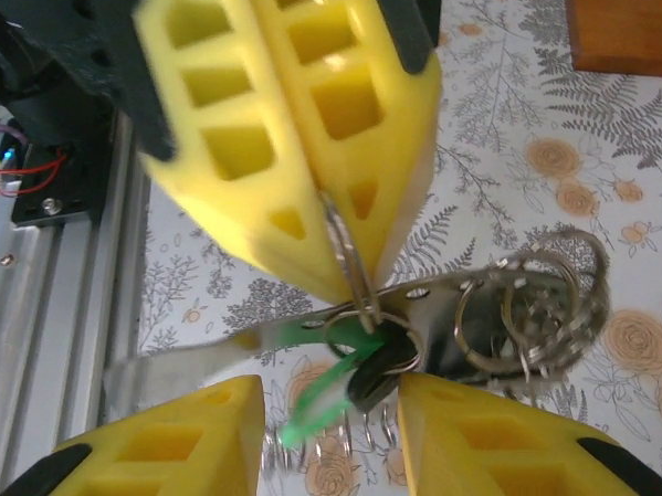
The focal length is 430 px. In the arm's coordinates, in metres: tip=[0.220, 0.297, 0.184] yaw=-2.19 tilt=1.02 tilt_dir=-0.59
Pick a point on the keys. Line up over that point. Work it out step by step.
Keys: at (407, 341)
Where the gripper would land: (345, 465)
Offset right in the image ≈ 0.016 m
Offset up in the image ≈ 0.009 m
Image right, in the arm's axes = (cos(yaw), sin(yaw)) = (cos(-2.19), sin(-2.19)) = (-0.580, -0.814)
Image up, in the arm's axes = (-sin(yaw), cos(yaw)) = (0.814, -0.580)
Move = offset right * image right + offset up * image up = 0.016 * (-0.580, -0.814) + 0.009 * (0.814, -0.580) = (-0.002, -0.018) m
Goal = tip + move = (0.220, 0.297) + (-0.002, -0.018) = (0.218, 0.279) m
Length of the move = sqrt((-0.002)^2 + (-0.018)^2) = 0.018 m
Lined up already (within 0.02 m)? 0.018 < 0.02, so yes
